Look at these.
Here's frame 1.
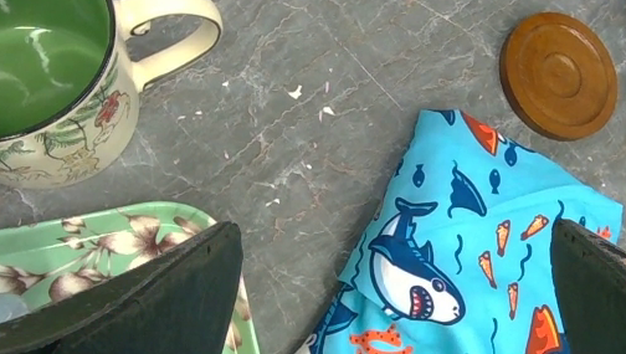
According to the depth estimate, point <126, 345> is 4 inches from the camera.
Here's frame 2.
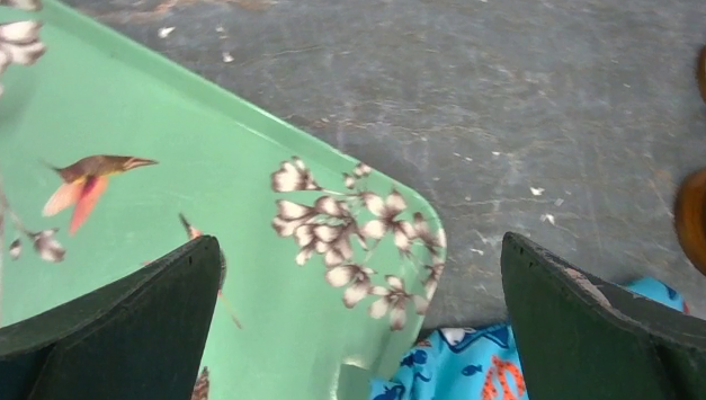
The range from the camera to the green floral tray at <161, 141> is 13 inches.
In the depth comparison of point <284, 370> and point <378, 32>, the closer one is point <284, 370>.
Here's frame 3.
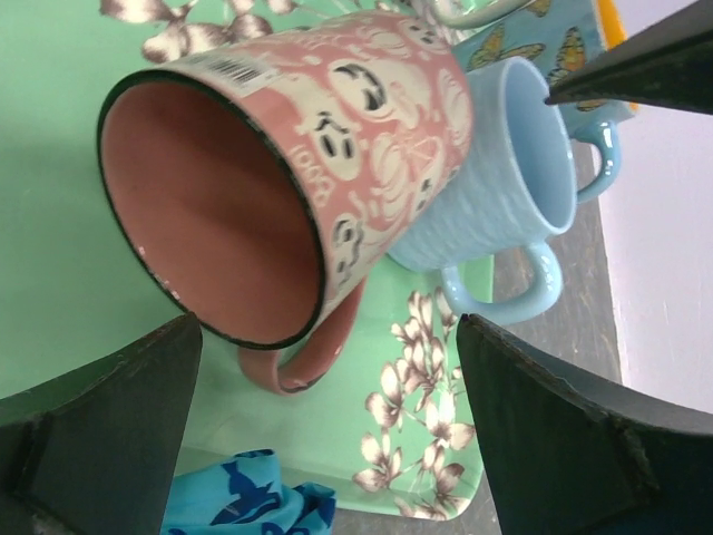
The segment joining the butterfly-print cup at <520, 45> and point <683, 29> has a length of 7 inches.
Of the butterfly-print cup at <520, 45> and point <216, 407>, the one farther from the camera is the butterfly-print cup at <520, 45>.
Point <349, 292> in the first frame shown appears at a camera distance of 13 inches.
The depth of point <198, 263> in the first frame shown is 5 inches.
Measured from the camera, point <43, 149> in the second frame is 12 inches away.
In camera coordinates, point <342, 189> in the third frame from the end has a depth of 14 inches.
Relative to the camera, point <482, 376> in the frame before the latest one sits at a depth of 13 inches.
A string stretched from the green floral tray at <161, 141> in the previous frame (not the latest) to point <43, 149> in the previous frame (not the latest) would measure 3 inches.
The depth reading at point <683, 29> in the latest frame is 4 inches.
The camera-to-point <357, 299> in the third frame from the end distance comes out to 13 inches.
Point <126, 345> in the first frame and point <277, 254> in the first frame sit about 10 inches from each other.
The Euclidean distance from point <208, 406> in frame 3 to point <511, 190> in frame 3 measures 6 inches.
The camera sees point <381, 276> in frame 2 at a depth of 14 inches.
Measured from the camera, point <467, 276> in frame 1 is 13 inches away.
